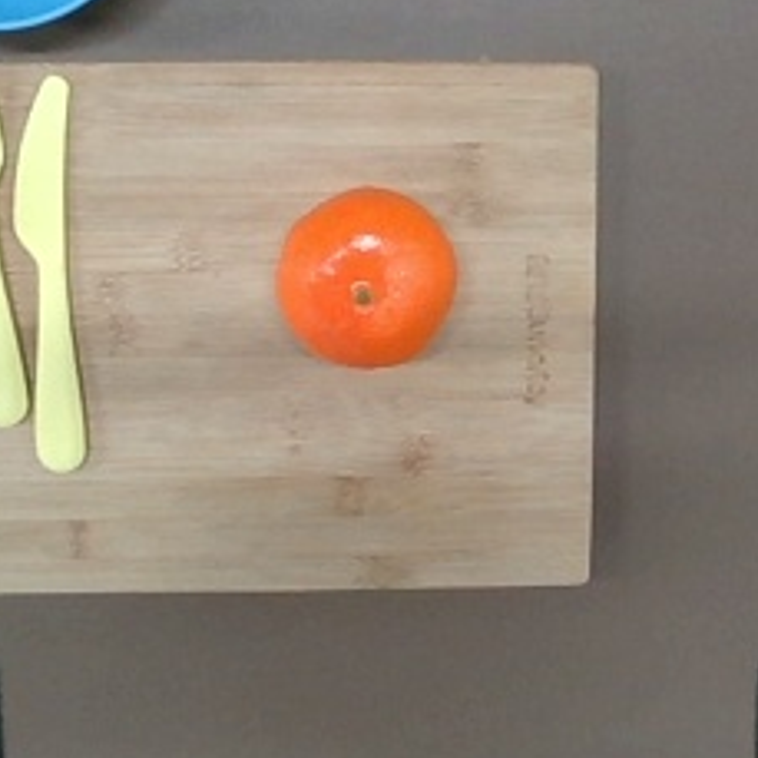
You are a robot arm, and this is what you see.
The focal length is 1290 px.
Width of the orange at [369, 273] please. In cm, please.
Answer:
7.1 centimeters.
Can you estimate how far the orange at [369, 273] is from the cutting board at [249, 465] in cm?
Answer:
12.5 centimeters.
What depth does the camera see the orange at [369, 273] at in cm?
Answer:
51.1 centimeters.
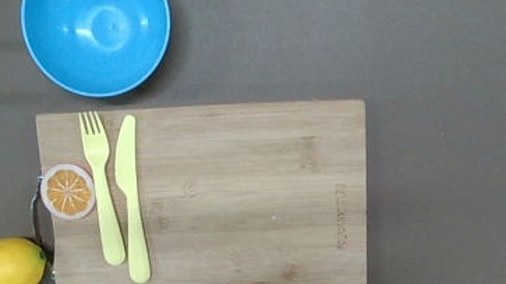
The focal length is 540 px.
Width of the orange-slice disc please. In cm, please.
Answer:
5.5 centimeters.
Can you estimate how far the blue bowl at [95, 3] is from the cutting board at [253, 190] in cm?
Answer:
23.7 centimeters.
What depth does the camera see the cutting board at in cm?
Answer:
55.1 centimeters.
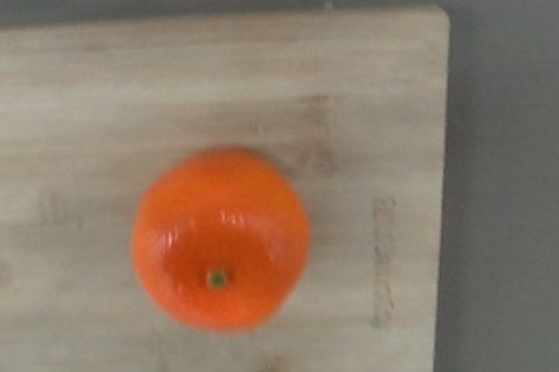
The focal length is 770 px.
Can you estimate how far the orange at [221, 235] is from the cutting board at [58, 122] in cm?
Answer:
9.5 centimeters.
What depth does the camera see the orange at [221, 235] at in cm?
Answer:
30.3 centimeters.
